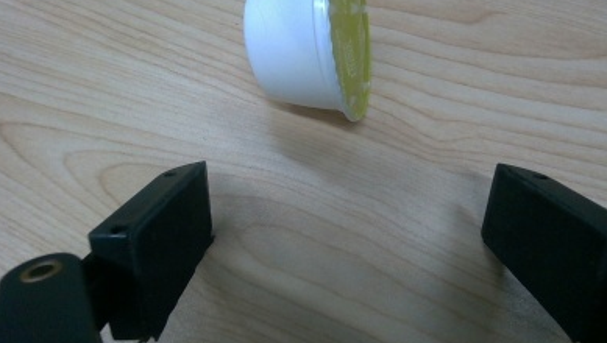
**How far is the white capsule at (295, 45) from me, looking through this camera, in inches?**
It's 3.5 inches away.

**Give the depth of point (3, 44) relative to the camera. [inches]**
Roughly 5.6 inches from the viewpoint.

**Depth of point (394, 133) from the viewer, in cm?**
I'd say 11.7 centimetres.

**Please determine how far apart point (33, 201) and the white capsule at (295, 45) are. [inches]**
Close to 3.8 inches.

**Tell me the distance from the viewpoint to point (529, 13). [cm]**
About 14.2 centimetres from the camera.

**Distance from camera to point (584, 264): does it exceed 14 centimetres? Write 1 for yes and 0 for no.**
0

